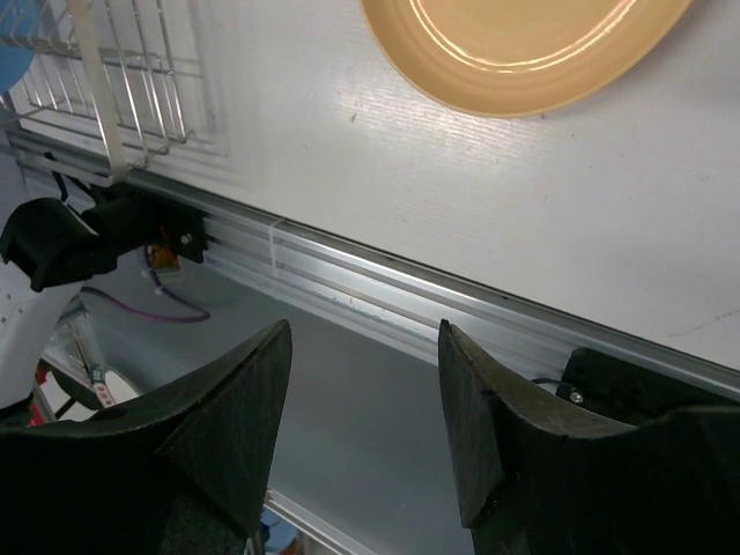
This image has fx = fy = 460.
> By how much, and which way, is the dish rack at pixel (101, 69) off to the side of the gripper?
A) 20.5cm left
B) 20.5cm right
A
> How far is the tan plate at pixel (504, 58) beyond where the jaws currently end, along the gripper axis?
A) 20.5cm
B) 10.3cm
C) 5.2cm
A
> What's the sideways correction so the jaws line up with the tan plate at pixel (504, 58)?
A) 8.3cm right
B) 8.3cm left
A
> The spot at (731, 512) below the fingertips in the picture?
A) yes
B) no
A
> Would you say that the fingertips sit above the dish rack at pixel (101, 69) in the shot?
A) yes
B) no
B
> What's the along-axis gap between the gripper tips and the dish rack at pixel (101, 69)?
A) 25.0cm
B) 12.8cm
A
